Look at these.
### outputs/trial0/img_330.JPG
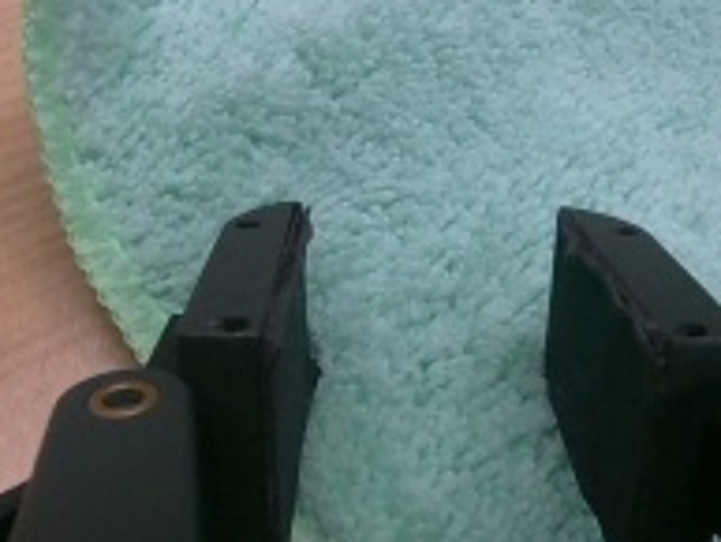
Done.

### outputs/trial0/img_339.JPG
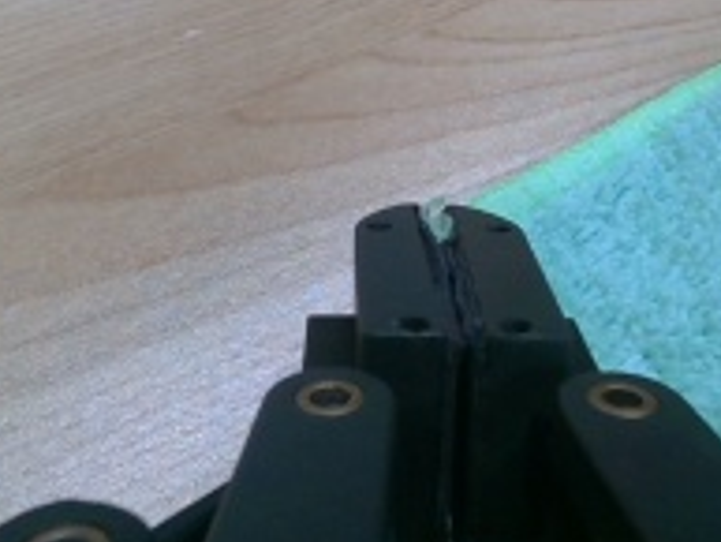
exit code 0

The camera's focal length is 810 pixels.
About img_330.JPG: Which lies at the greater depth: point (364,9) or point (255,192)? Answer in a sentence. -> Depth comparison of point (364,9) and point (255,192): the farther is point (364,9).
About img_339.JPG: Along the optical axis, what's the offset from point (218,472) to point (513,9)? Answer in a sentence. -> The depth gap between point (218,472) and the farther point (513,9) is 4.3 cm.
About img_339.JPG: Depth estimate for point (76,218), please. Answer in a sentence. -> Along the camera's viewing axis, point (76,218) is 12.0 cm out.
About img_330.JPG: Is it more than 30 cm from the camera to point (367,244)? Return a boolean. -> False
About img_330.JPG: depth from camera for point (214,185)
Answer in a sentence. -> Along the camera's viewing axis, point (214,185) is 10.9 cm out.
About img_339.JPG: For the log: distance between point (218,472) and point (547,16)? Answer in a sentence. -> distance from point (218,472) to point (547,16) is roughly 10.2 cm
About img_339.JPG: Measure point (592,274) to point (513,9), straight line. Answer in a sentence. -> Measured in 3D, the distance from point (592,274) to point (513,9) is 5.5 cm.
